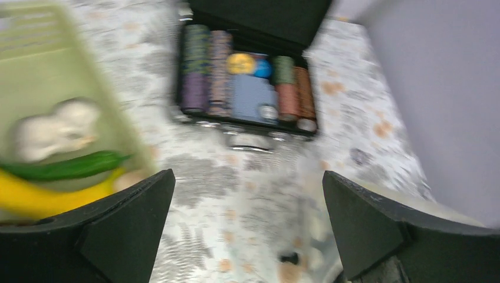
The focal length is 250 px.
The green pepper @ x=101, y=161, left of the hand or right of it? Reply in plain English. I'm going with left.
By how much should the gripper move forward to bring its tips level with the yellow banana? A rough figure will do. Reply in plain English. Roughly 54 mm.
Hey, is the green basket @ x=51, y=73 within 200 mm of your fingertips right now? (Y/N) N
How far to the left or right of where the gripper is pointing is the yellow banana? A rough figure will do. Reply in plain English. For the yellow banana: 250 mm to the left.
